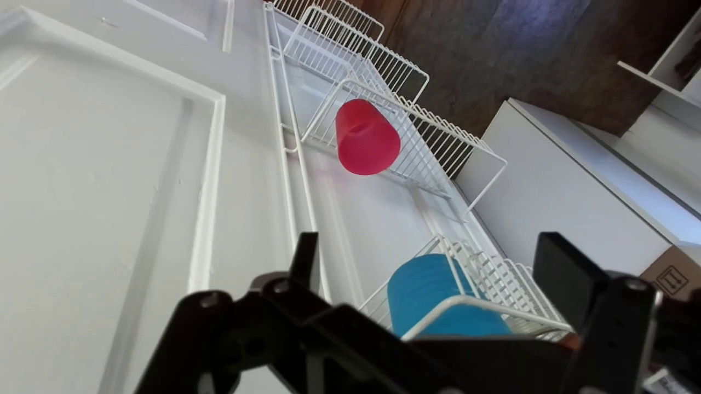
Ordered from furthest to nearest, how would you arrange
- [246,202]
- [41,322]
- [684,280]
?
[684,280] → [246,202] → [41,322]

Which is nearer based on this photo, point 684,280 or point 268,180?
point 268,180

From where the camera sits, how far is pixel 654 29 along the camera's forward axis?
4.782 ft

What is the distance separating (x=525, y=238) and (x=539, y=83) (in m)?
0.621

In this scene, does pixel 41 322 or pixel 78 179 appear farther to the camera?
pixel 78 179

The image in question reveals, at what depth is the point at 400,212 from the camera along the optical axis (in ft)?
1.838

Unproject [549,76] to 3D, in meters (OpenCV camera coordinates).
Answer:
(0.724, -0.456, 1.485)

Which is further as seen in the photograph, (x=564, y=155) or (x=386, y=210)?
(x=564, y=155)

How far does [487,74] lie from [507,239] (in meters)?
0.589

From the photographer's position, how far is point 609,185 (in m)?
1.060

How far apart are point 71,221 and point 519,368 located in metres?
0.301

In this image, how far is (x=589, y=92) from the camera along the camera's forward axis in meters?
1.571

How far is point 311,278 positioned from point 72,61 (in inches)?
17.59

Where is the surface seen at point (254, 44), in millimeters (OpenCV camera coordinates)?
(-197, -310, 797)

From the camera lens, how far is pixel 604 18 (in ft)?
4.555

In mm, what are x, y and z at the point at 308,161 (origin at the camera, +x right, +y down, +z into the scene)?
(-60, -52, 538)

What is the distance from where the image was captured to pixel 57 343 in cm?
21.8

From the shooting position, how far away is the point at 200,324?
0.319ft

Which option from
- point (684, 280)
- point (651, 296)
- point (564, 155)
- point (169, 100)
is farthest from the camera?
point (564, 155)

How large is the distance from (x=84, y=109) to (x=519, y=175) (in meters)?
1.276

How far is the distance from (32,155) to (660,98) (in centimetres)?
206.1

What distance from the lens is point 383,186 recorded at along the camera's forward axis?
1.970ft

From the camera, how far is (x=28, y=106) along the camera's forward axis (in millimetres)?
339
